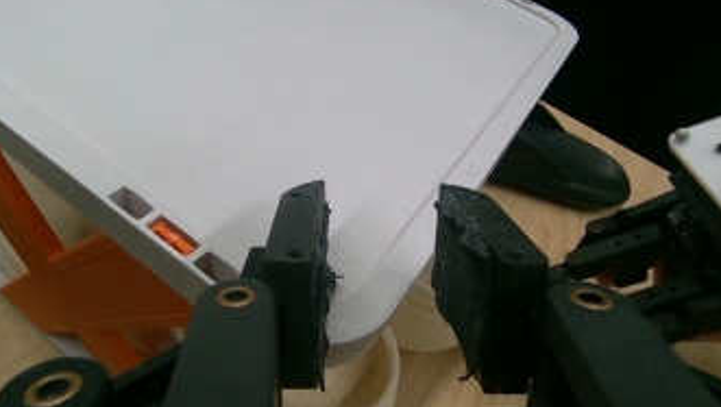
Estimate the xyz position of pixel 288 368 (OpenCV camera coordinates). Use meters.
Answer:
(-0.012, 0.027, 0.076)

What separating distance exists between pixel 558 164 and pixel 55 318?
383 millimetres

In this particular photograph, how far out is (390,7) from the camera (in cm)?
21.8

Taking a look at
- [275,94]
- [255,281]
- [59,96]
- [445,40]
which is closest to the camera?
[255,281]

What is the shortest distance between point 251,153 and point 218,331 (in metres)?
0.076

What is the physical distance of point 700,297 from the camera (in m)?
0.230

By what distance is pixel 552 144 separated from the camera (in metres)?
0.437

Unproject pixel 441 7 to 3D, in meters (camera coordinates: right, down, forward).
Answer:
(0.038, -0.094, 0.233)

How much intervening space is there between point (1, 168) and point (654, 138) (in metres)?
0.765

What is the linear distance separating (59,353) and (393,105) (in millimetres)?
213

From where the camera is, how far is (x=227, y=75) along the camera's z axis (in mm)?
152

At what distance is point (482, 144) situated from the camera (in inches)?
6.44

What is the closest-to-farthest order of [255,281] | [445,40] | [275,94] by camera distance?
[255,281] < [275,94] < [445,40]

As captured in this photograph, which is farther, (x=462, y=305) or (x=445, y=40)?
(x=445, y=40)

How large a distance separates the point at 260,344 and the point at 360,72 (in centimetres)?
13.2

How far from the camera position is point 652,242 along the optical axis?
0.835 feet

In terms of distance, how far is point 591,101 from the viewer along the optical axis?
71.1 cm

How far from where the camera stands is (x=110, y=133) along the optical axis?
12.1 centimetres

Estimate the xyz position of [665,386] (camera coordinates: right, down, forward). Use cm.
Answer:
(3.4, 2.1, 5.4)

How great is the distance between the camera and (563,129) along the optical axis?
0.466 meters

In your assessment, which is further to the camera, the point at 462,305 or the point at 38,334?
the point at 38,334

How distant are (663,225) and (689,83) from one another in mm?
484

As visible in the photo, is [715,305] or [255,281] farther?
[715,305]
